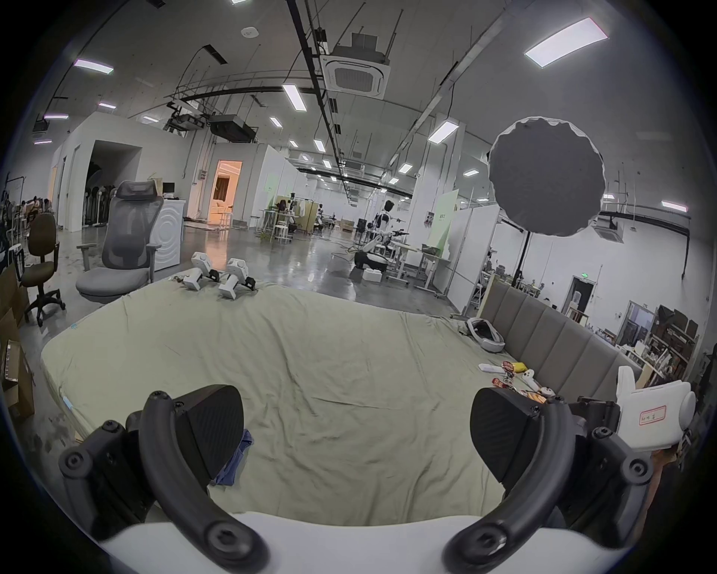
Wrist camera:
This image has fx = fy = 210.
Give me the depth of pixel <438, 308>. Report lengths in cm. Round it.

326

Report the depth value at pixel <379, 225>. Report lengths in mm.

4202

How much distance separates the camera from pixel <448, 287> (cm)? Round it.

379

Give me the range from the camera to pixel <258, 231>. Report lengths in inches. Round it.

238

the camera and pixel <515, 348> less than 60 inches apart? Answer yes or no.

Yes.

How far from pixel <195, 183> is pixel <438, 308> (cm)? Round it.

792

